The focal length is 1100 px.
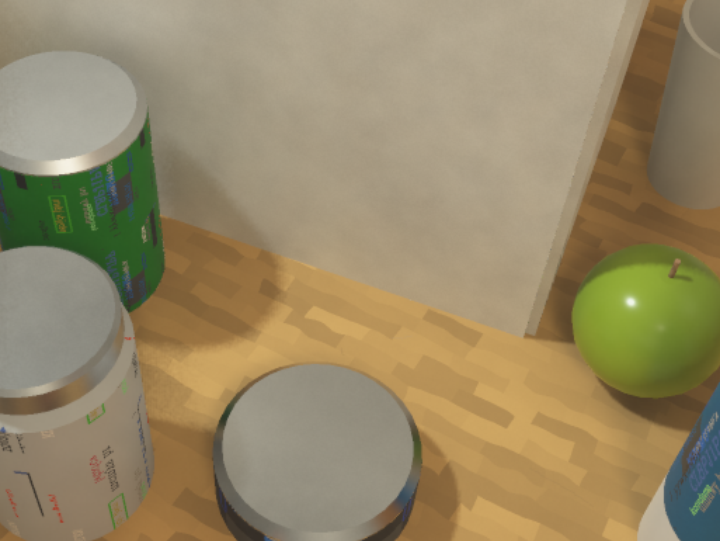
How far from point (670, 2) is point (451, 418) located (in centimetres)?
34.5

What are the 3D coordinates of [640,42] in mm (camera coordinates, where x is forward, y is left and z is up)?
(671, -170, 137)

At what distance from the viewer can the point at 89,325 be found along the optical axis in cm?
37.7

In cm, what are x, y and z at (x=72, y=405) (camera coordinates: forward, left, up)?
(37.5, 9.8, -4.6)

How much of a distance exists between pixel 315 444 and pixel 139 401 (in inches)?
2.92

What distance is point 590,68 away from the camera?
400mm

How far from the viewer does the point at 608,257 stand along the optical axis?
495mm

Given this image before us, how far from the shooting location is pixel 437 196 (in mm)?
477

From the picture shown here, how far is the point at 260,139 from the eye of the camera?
19.38 inches

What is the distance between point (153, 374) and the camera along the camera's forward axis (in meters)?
0.501

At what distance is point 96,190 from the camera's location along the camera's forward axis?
1.461ft

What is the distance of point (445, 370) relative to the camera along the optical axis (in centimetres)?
51.3
